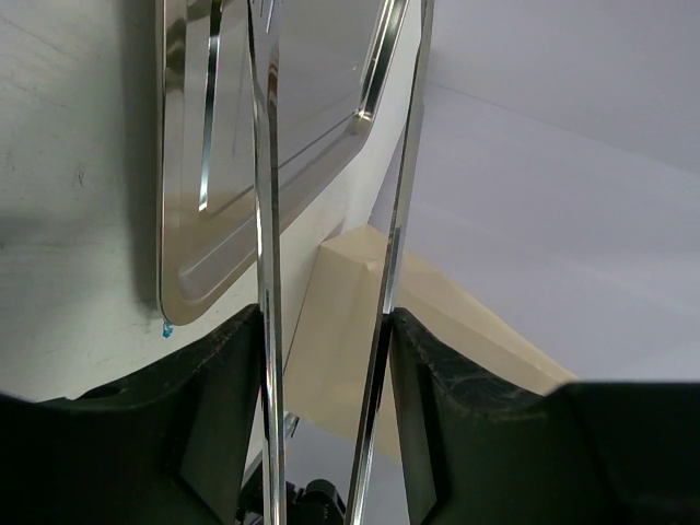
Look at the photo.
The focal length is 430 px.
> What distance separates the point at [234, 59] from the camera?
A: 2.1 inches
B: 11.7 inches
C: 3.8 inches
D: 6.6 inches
D: 6.6 inches
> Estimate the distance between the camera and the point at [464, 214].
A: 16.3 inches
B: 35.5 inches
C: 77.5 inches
B: 35.5 inches
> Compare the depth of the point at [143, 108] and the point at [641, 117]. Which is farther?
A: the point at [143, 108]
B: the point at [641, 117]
B: the point at [641, 117]
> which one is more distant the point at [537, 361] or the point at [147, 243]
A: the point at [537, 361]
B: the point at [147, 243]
A: the point at [537, 361]
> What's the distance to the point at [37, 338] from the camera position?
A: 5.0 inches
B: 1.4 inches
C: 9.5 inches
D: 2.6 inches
A: 5.0 inches
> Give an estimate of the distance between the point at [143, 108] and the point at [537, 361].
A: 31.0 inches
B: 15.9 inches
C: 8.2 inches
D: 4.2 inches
B: 15.9 inches
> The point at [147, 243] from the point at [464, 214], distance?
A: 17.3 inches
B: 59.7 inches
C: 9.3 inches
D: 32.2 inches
D: 32.2 inches
